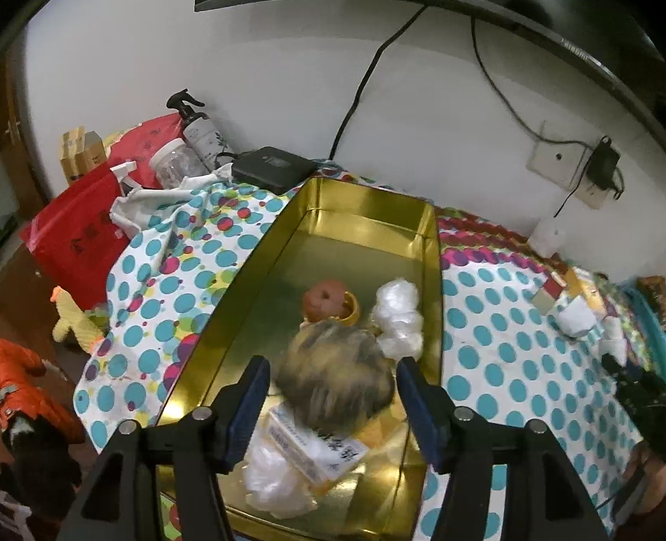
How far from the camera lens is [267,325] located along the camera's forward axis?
8.76 inches

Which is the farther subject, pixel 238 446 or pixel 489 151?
pixel 489 151

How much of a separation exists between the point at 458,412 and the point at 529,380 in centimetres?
21.8

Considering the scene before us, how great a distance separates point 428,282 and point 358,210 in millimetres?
136

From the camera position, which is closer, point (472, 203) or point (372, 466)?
point (372, 466)

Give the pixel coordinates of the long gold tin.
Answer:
[431, 232]

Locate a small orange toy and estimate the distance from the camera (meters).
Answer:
[326,299], 0.175 meters

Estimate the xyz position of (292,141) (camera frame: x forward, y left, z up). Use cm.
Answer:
(42.8, 7.1, 22.8)

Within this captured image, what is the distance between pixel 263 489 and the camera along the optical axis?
0.107 meters

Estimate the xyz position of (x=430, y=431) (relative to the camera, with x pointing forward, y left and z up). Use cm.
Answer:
(6.5, -2.9, -4.7)

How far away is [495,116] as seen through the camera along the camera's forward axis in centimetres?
28.5

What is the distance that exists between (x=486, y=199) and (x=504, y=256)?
106 mm

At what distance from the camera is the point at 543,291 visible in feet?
0.834

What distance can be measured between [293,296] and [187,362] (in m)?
0.124

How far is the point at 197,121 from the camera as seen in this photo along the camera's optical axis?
0.375m

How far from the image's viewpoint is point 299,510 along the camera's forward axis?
0.108 metres

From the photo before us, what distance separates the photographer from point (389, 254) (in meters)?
0.302

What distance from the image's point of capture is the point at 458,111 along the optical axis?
12.01 inches

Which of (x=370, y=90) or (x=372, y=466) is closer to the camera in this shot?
(x=372, y=466)

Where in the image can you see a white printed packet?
[319,450]
